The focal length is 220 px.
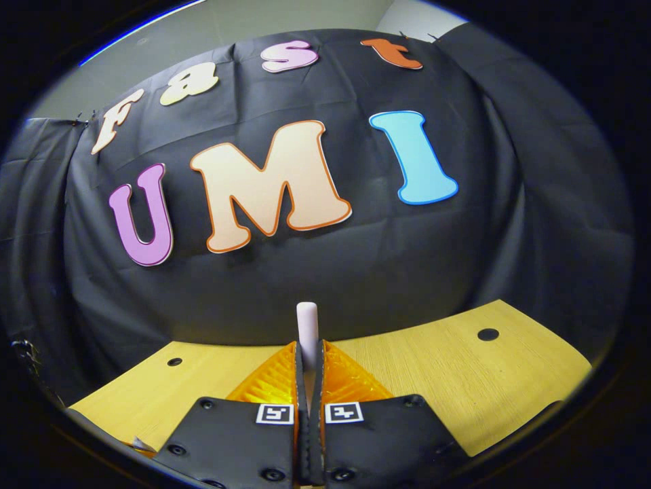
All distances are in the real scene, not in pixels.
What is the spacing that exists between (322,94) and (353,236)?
0.488 metres

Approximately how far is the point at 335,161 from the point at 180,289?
56.2 centimetres

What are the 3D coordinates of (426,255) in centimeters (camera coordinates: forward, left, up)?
(49.6, -25.1, -3.0)

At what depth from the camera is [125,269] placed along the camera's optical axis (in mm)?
447

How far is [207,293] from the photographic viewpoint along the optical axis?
0.492 meters

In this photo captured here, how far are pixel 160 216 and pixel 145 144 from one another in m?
0.325

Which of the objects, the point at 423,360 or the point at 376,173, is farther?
the point at 376,173

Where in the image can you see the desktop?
(487, 380)

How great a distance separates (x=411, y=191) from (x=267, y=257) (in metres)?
0.399

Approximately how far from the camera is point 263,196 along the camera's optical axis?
50.4 centimetres

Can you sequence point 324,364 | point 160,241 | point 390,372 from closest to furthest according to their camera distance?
point 324,364 < point 390,372 < point 160,241

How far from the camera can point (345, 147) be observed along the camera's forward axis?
511mm

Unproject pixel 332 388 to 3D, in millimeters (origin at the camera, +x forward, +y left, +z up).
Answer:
(79, -5, -74)

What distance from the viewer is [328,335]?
519mm

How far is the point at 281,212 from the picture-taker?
509 mm

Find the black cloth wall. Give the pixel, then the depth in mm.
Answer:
[283,272], 509 mm

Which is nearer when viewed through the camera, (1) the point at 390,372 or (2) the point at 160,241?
(1) the point at 390,372

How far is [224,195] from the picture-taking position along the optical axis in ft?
1.594

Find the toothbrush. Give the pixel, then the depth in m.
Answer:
[307, 326], 0.133 m

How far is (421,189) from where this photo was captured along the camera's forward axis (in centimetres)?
49.7
